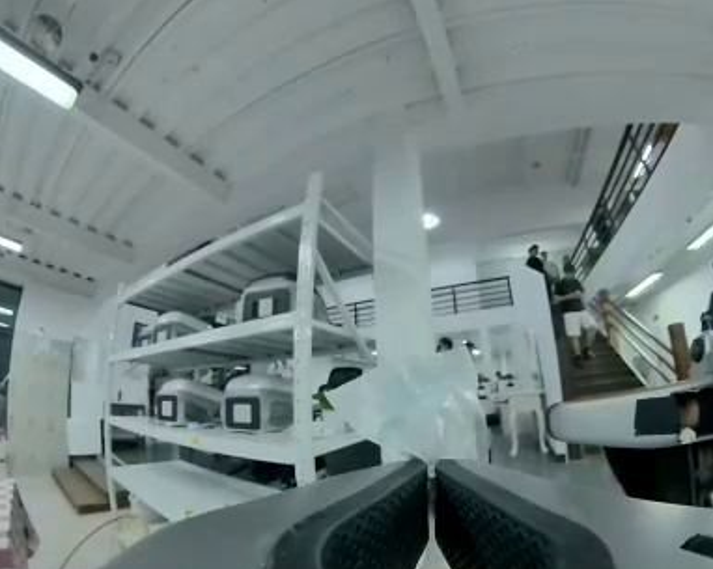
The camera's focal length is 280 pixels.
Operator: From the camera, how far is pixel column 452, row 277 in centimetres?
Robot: Maybe 694 centimetres.
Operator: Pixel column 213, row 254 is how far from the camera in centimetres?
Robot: It's about 136 centimetres away.
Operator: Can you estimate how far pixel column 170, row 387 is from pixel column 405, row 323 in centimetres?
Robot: Around 128 centimetres.
